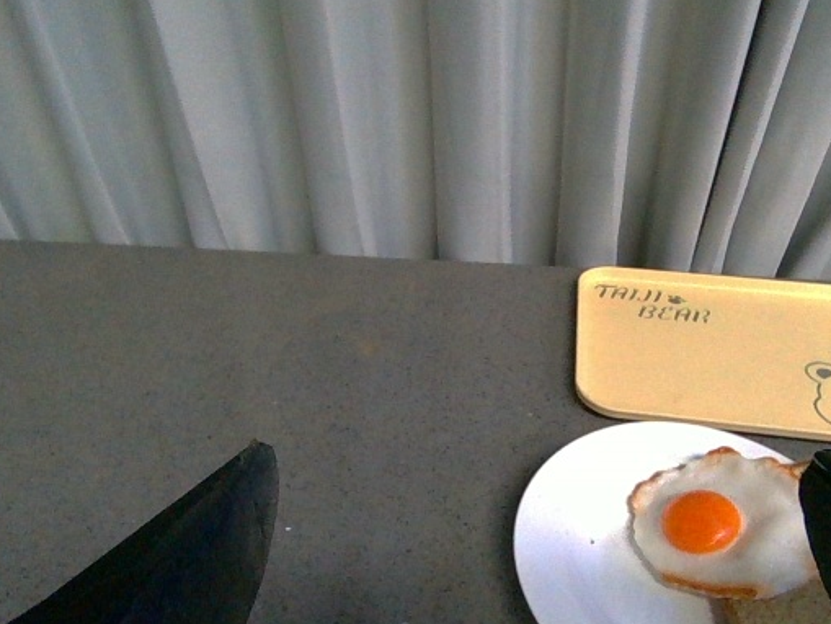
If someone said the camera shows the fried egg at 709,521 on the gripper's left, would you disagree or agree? Disagree
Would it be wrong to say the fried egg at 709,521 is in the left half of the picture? Yes
